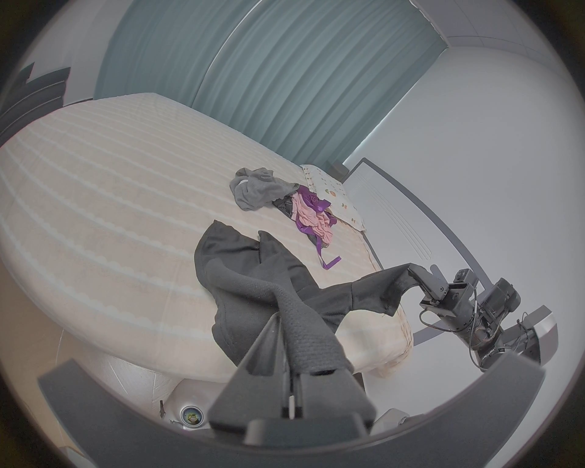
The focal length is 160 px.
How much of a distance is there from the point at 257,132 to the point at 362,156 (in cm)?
109.2

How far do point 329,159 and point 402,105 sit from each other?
40.07 inches

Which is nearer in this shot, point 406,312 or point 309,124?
point 406,312

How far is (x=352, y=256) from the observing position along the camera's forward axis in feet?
2.51

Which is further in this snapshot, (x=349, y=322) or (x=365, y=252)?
(x=365, y=252)

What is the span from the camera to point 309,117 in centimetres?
134.2

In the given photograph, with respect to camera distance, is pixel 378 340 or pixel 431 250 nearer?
pixel 378 340

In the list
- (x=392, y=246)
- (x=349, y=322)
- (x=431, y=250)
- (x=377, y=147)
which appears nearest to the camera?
(x=349, y=322)

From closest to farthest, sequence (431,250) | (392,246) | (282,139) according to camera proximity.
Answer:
(431,250) → (392,246) → (282,139)

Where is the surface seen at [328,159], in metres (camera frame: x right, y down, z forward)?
(0.432, -0.874, 1.724)

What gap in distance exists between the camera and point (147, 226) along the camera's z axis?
0.26 meters

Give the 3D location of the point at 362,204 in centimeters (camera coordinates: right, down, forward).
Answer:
(56.1, -23.1, 118.1)

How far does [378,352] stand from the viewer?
41.4cm

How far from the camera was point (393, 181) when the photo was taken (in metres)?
0.99

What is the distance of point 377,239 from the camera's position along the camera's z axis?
95.2 cm

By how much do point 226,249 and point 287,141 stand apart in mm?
1541

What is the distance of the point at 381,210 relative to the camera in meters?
1.01

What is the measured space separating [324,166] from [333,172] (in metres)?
0.23

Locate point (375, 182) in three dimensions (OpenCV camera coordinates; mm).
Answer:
(670, -411, 1149)

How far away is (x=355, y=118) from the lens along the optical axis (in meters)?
1.37

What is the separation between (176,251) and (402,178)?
1.30 m

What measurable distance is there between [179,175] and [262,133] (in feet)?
4.28

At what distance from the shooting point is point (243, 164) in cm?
73.0
